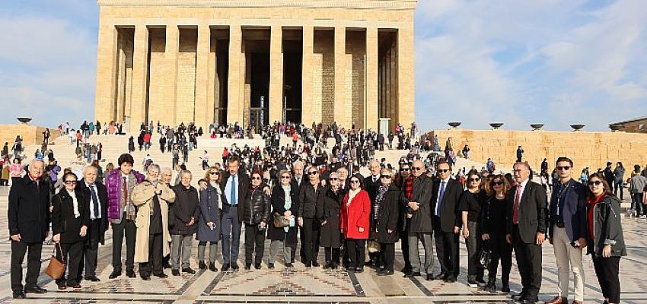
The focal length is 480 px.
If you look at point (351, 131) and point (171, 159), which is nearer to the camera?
point (171, 159)

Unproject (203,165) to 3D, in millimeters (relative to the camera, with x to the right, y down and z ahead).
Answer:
(-5092, 566, 20594)

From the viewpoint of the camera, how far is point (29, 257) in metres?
5.39

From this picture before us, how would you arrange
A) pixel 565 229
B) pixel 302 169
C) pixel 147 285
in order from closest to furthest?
pixel 565 229 → pixel 147 285 → pixel 302 169

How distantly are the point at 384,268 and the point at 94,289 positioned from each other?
367cm

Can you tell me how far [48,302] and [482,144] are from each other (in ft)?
91.2

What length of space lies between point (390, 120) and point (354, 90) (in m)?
3.52

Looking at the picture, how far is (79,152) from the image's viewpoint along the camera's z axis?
21422mm

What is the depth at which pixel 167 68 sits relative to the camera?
32.5 meters

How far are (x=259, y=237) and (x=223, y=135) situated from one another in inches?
834

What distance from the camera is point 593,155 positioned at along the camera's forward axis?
101ft

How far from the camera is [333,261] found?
714cm

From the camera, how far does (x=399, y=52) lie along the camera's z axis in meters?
32.7

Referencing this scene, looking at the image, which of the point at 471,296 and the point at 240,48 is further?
the point at 240,48

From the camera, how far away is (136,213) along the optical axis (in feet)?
20.7

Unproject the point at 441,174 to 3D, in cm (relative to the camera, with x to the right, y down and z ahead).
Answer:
(154, 29, 634)

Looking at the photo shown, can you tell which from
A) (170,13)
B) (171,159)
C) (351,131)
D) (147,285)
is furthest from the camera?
(170,13)

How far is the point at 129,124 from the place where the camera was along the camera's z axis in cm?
3209

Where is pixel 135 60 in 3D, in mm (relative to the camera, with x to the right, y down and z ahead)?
(-12432, -6077, 32125)

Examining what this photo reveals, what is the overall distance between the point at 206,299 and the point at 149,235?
158cm

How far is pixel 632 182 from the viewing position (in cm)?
1355

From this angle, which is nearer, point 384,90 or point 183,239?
point 183,239

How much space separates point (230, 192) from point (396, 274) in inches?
101
